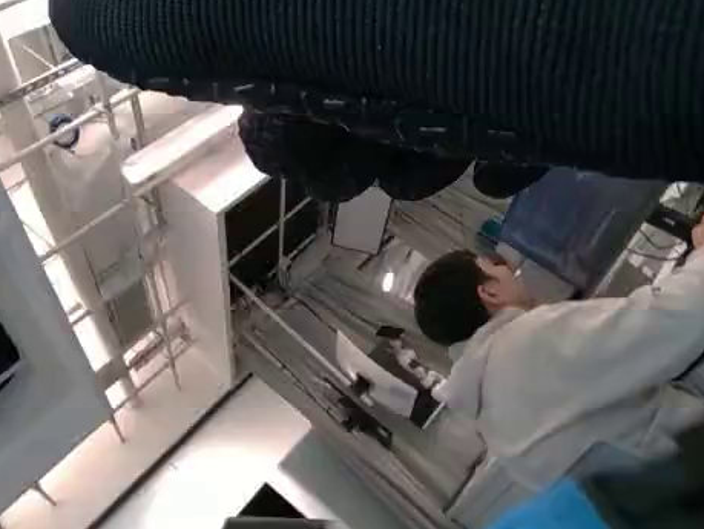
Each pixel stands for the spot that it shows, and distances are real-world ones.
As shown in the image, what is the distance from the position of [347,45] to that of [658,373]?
98.3 centimetres

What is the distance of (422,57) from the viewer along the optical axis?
0.208 feet

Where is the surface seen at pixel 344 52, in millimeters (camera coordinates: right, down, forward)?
(-1, -23, 66)

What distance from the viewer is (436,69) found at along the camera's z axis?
0.064 metres

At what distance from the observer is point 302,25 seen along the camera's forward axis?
0.219ft

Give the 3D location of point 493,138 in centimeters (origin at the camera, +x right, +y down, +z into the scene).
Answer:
(1.5, -1.4, 6.7)

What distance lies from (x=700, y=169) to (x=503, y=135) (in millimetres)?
19

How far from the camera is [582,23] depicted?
5.7cm

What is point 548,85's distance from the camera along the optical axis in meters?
0.060

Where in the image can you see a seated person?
(540, 353)

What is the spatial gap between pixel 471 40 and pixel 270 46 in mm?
23

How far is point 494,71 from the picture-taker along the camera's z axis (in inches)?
2.43

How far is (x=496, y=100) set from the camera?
6.3cm

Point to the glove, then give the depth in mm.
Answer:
(494, 32), 60 mm

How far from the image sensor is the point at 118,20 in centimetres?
7.7

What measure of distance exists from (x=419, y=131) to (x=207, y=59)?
2.7cm
